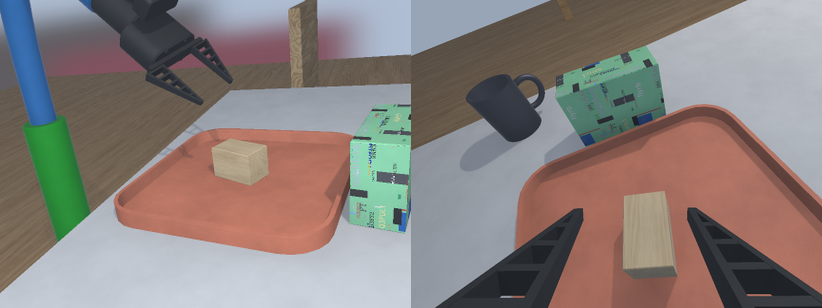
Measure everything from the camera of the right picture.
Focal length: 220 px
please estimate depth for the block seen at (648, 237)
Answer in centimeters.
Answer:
17.4 cm.
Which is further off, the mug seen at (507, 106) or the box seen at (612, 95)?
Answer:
The mug.
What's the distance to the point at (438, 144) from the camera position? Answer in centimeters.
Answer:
43.5 cm.
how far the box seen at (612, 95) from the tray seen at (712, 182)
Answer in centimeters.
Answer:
15.1 cm.
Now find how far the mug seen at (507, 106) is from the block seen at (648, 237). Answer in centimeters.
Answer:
27.3 cm.
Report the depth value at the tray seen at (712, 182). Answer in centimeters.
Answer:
22.7 cm.
